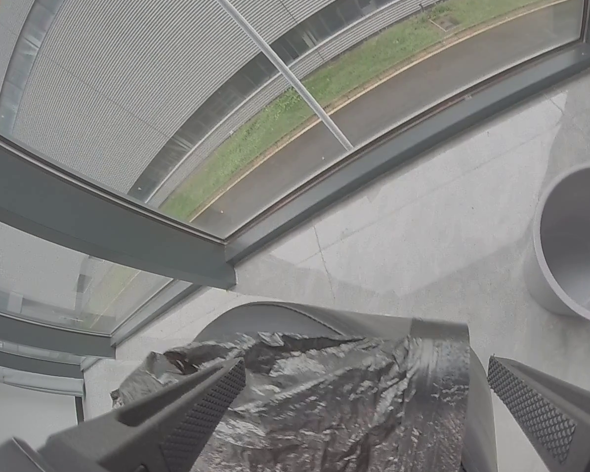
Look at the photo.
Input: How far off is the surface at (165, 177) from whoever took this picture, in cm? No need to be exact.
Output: 65 centimeters from the camera.
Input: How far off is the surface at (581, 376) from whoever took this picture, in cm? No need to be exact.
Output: 25 centimeters from the camera.
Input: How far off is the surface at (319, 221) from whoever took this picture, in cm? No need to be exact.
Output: 76 centimeters from the camera.
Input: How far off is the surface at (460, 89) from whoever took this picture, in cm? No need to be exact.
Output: 53 centimeters from the camera.
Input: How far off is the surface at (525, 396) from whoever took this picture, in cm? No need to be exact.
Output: 5 centimeters from the camera.
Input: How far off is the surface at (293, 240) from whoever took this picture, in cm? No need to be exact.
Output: 80 centimeters from the camera.
